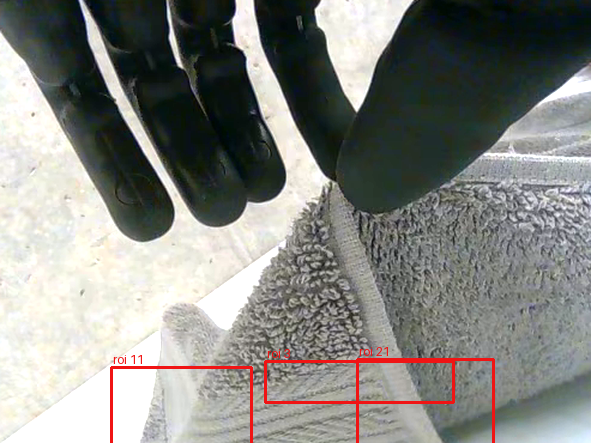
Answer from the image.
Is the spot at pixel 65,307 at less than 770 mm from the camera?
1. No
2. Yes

2.

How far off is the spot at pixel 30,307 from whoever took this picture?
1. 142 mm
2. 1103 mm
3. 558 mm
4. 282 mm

3.

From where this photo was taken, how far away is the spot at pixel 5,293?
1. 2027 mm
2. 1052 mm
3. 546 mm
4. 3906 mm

3.

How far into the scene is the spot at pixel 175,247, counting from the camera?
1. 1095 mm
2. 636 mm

2.

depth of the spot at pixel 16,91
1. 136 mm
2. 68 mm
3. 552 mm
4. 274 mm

3.

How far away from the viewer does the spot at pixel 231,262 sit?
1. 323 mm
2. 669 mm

2.

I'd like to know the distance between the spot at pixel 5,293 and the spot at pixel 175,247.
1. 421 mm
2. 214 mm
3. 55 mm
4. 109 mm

2.

